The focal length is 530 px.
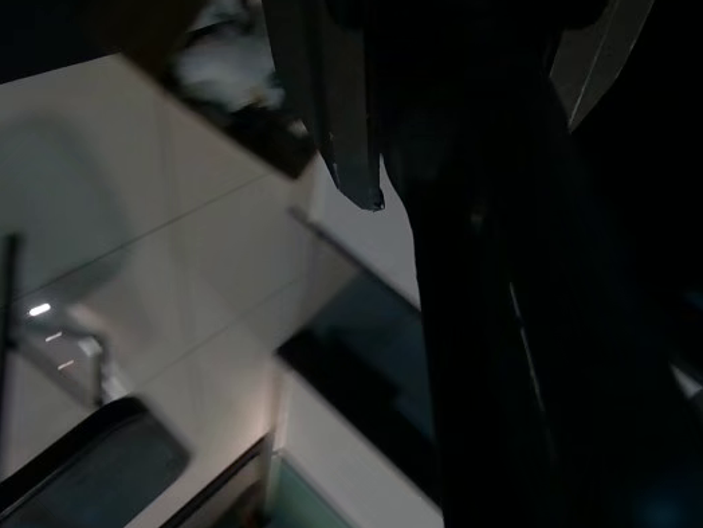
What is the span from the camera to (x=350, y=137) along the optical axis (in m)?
0.073

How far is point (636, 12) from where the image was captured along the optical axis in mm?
64

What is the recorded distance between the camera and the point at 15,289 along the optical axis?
0.870 metres

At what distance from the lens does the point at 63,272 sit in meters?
0.912

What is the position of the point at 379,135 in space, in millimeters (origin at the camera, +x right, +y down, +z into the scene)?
(4, -17, 70)

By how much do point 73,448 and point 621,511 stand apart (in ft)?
2.518

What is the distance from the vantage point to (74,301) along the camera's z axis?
3.171ft

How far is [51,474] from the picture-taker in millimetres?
674

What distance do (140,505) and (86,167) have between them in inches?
22.88

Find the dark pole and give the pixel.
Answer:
(486, 274)

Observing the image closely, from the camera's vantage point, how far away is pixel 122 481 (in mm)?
834

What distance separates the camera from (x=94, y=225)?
903mm

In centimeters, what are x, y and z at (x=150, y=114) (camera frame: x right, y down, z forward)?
(-31.7, -23.6, 85.6)
